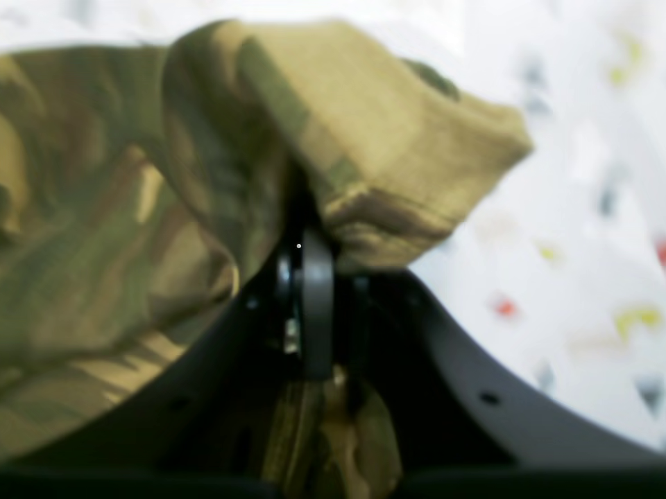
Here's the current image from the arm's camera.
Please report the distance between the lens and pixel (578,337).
12.5 centimeters.

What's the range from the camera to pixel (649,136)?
11.1 centimeters.

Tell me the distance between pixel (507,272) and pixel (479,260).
1.0 centimeters.

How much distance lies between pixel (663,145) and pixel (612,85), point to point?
2.3 centimeters.

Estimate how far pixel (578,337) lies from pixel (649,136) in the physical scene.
6.5 centimeters.

